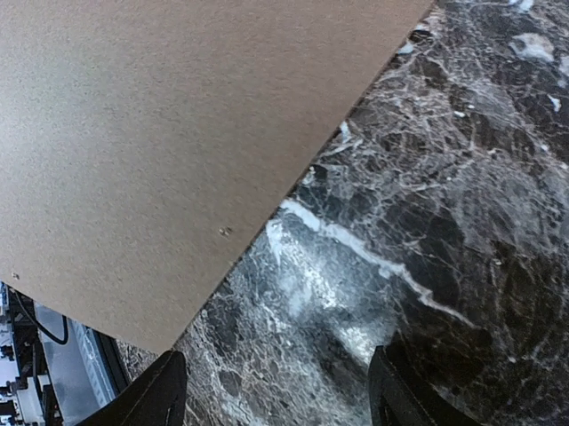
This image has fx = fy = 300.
Query: Looking at this photo, what's the depth of the board located at 160,134?
A. 4.6 inches
B. 10.8 inches
C. 7.0 inches
D. 16.7 inches
Result: A
Query: depth of the surface at 146,126
A. 8.5 inches
B. 2.3 inches
C. 4.5 inches
Result: C
Query: Tell me the distance from the viewpoint to the surface at 104,247.
A. 5.4 inches
B. 2.5 inches
C. 1.2 inches
Result: A
Query: Length of the straight line joining the surface at 58,135 and the surface at 146,126?
A. 7.9 inches
B. 1.6 inches
C. 4.7 inches
D. 2.8 inches
Result: B
Query: In this picture, how far from the camera is the surface at 58,135?
A. 14.9 inches
B. 4.2 inches
C. 9.7 inches
D. 6.4 inches
Result: B
